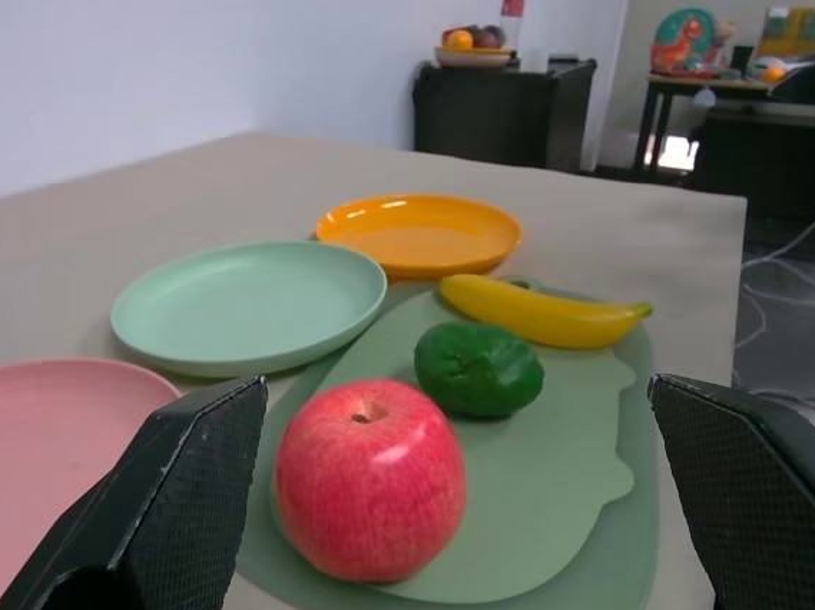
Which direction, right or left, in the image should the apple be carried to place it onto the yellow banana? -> right
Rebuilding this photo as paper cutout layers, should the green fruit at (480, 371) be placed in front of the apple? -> no
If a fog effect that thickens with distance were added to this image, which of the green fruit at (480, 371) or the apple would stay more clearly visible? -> the apple
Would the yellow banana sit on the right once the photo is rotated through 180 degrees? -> no
